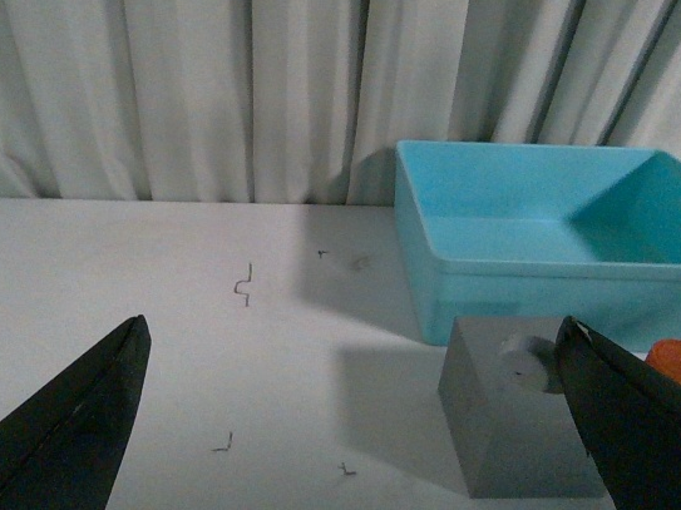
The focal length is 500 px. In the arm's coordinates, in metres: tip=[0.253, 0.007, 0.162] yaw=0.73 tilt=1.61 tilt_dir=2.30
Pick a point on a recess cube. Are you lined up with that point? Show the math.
Recess cube: at (511, 435)
Where the gripper would land if it went straight down: below the picture
Error right in the picture ≈ 0.125 m
Error up in the picture ≈ 0.119 m
Picture right, in the arm's axes = (cos(yaw), sin(yaw)) = (cos(0.73), sin(0.73)) = (0.745, 0.667)
Picture up, in the arm's axes = (-sin(yaw), cos(yaw)) = (-0.667, 0.745)
Move = error right × picture right + error up × picture up = 0.125 × (0.745, 0.667) + 0.119 × (-0.667, 0.745) = (0.014, 0.172) m
Target = tip + move = (0.253, 0.007) + (0.014, 0.172) = (0.267, 0.179) m
Length of the move = √(0.014² + 0.172²) = 0.173 m
Lined up (within 0.02 m)? 0.173 ≥ 0.02, so no
